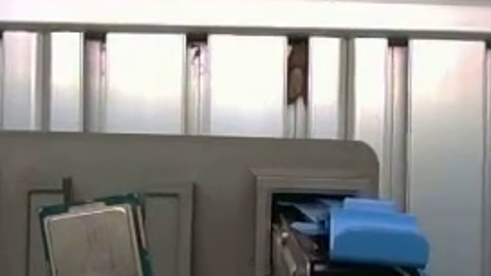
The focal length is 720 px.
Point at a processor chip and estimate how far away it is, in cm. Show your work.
Location: (92, 239)
Opposite edges: (48, 259), (144, 243)
Size in the image = √((144 - 48)² + (259 - 243)²) = 97 px
Physical size ≈ 3.5 cm
Depth = focal length × physical size / size in the image = 720 × 3.5 / 97 = 26.0 cm
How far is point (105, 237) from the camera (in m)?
0.26
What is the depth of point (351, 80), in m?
0.28
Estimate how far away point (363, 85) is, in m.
0.28
